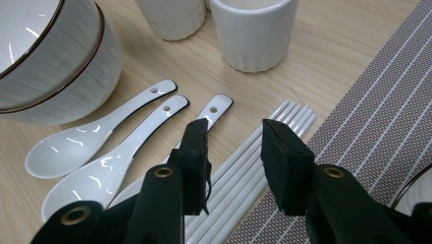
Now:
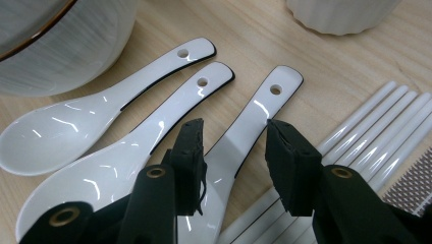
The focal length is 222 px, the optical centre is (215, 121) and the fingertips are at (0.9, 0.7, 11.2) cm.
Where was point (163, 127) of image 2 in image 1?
[141, 139]
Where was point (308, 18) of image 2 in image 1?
[233, 63]
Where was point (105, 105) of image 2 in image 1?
[102, 128]
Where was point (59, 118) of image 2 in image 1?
[71, 138]
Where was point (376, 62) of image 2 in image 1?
[278, 88]
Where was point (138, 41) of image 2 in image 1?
[124, 83]
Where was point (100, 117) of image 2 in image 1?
[98, 136]
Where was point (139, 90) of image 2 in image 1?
[125, 116]
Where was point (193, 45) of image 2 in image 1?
[161, 84]
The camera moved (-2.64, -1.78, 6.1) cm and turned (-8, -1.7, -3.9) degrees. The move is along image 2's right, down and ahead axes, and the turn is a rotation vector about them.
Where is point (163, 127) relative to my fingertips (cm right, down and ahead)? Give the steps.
In image 1: (141, 139)
Lens distortion: small
Without the rotation = (141, 139) rotated by (8, 1.7, 3.9) degrees = (148, 103)
Parallax in y = 103 - 127 = -24 px
Pixels from centre = 103 - 121 = -18 px
Depth = (focal length · move down - pixels from centre · move ahead) / parallax = (222 · (-1.78) - (-18) · 6.1) / (-24) = (-395.16 - (-109.8)) / (-24) = -285.36 / (-24) = 11.9 cm
Right of the camera = (x - centre x) · depth / focal length = (163 - 215) · 11.9 / 222 = -2.8 cm
Down from the camera = (y - centre y) · depth / focal length = (127 - 121) · 11.9 / 222 = 0.3 cm
From the fingertips = (right, down, depth) - fingertips = (-2.8, 0.3, 11.9) - (0.9, 0.7, 11.2) = (-3.7, -0.4, 0.7) cm
Is that point where the fingertips would close? maybe
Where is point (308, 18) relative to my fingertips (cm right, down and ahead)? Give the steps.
In image 1: (233, 63)
Lens distortion: small
Without the rotation = (233, 63) rotated by (8, 1.7, 3.9) degrees = (246, 30)
Parallax in x = 246 - 308 = -62 px
Pixels from centre = 246 - 215 = 31 px
Depth = (focal length · move right - pixels from centre · move ahead) / parallax = (222 · (-2.64) - 31 · 6.1) / (-62) = (-586.08 - 189.1) / (-62) = -775.18 / (-62) = 12.5 cm
Right of the camera = (x - centre x) · depth / focal length = (308 - 215) · 12.5 / 222 = 5.2 cm
Down from the camera = (y - centre y) · depth / focal length = (18 - 121) · 12.5 / 222 = -5.8 cm
From the fingertips = (right, down, depth) - fingertips = (5.2, -5.8, 12.5) - (0.9, 0.7, 11.2) = (4.3, -6.5, 1.3) cm
Is that point where the fingertips would close? no
